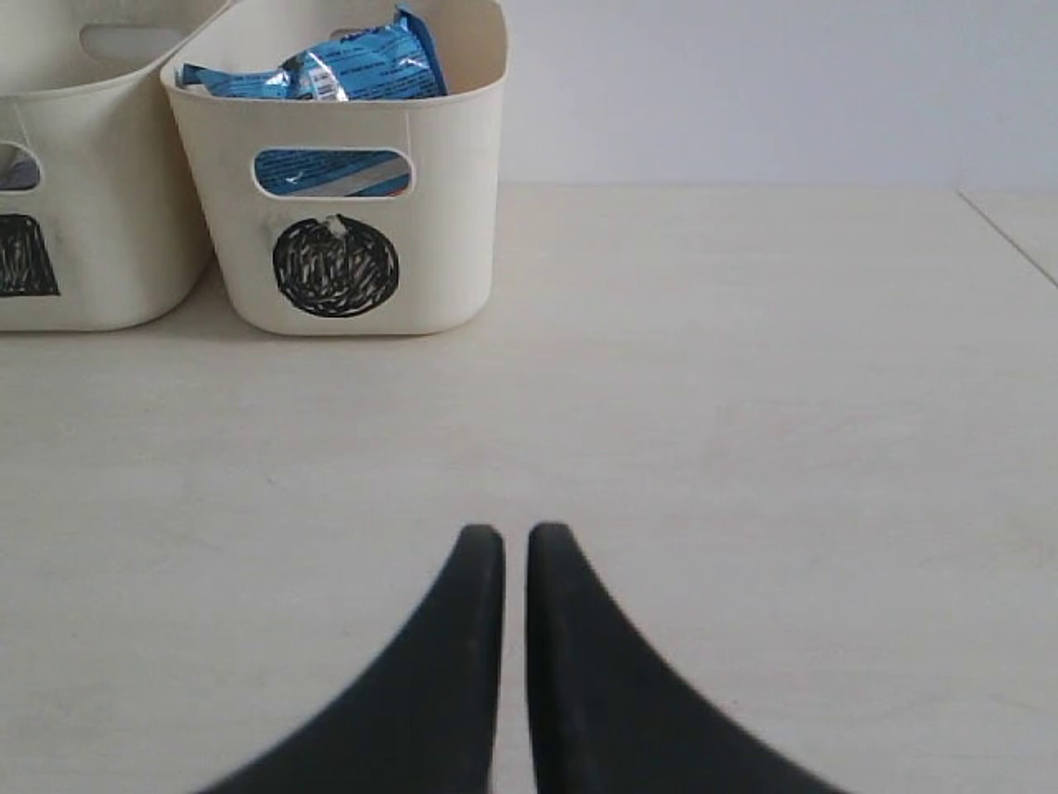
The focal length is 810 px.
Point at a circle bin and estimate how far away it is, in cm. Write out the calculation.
Pixel: (427, 235)
Edges: (192, 167), (498, 167)
Apparent span = 498 − 192 = 306 px
Real span ≈ 15.7 cm
Depth = focal length × real span ÷ apparent span = 810 × 15.7 ÷ 306 = 41.6 cm
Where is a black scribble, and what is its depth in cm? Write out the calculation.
Pixel: (336, 263)
Edges: (275, 266), (397, 266)
Apparent span = 397 − 275 = 122 px
Real span ≈ 6.5 cm
Depth = focal length × real span ÷ apparent span = 810 × 6.5 ÷ 122 = 43.2 cm
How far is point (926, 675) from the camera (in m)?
0.299
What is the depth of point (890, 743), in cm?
27.8
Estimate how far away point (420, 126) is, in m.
0.392
